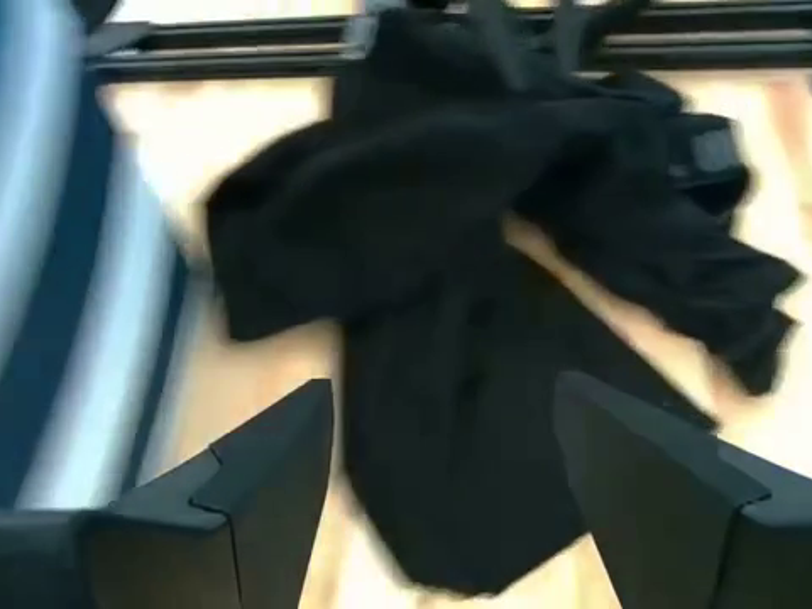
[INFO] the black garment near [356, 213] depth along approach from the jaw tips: 0.263 m.
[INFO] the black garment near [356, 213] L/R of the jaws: Left.
